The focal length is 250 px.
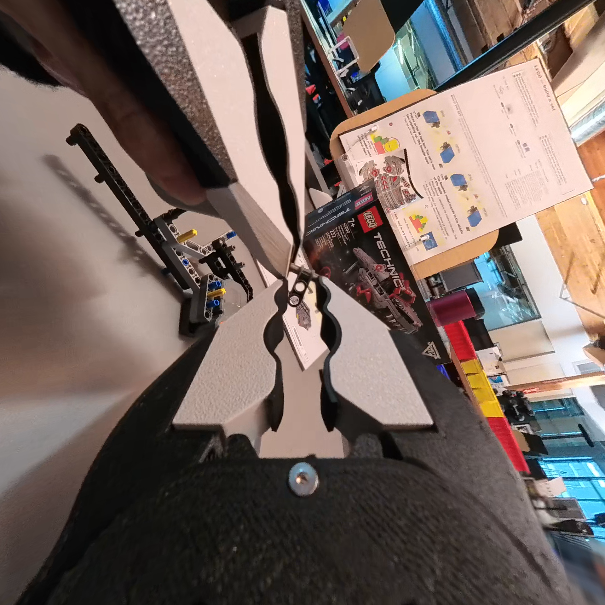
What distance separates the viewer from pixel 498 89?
0.493 meters

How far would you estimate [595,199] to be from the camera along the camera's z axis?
390.2cm

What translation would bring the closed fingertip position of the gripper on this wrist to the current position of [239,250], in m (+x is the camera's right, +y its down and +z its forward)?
(-0.072, -0.045, 0.139)

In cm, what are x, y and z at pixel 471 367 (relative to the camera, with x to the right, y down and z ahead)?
(112.5, 43.5, 169.0)

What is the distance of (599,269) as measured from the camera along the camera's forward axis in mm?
4861

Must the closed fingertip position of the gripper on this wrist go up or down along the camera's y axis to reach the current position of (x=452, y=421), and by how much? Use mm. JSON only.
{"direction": "down", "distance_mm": 44}

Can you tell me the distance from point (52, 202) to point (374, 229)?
0.348 meters

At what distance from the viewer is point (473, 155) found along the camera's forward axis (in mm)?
486

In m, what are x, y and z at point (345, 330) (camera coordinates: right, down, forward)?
(0.016, 0.010, 0.094)

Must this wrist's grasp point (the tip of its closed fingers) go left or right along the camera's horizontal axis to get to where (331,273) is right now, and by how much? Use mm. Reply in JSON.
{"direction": "right", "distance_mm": 49}

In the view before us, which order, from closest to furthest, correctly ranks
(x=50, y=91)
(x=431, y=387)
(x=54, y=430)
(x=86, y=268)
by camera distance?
(x=431, y=387), (x=54, y=430), (x=86, y=268), (x=50, y=91)

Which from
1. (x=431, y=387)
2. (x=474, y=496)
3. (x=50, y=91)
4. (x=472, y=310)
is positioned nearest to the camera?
(x=474, y=496)

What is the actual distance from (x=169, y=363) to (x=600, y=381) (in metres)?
7.714

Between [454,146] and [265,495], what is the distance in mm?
627

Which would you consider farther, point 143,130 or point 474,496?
point 143,130

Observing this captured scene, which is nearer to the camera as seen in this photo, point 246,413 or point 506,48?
point 246,413

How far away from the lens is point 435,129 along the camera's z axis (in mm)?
486

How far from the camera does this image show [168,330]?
0.617ft

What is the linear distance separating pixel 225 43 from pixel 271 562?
119 millimetres

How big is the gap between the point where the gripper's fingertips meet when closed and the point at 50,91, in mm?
226

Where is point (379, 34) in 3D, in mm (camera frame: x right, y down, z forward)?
(463, -1612, 1525)

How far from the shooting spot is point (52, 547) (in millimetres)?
110

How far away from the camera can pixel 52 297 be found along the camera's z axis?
5.55 inches

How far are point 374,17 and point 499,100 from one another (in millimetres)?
1660

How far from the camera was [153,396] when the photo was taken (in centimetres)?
6.9

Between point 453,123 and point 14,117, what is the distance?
2.015 ft

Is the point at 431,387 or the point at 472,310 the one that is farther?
the point at 472,310
